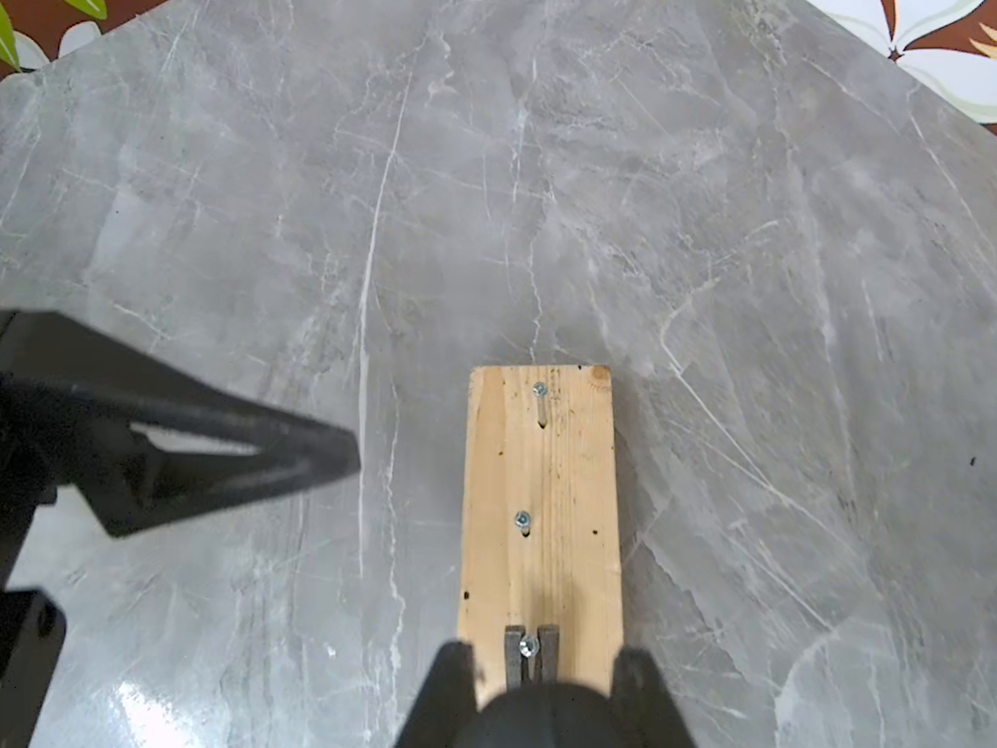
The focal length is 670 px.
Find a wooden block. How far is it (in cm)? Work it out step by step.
Location: (543, 577)
Edge pixels: (462, 536), (618, 530)
Span in pixels = √((618 - 462)² + (536 - 530)²) = 156 px
Actual span ≈ 7.7 cm
Distance = focal length × actual span / span in pixels = 670 × 7.7 / 156 = 33.1 cm
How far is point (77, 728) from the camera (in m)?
0.335
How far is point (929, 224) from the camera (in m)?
0.453
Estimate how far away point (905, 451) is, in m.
0.387
